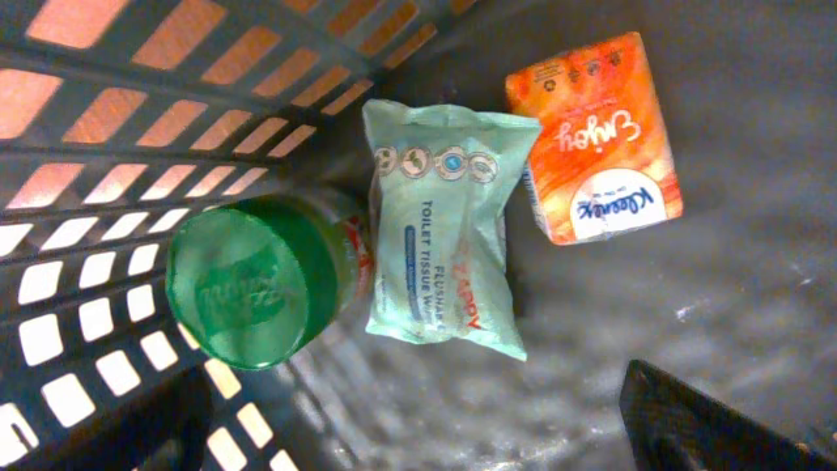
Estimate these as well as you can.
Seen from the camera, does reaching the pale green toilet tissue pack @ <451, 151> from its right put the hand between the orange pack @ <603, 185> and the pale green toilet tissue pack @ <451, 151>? yes
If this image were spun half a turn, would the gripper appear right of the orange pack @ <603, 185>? yes
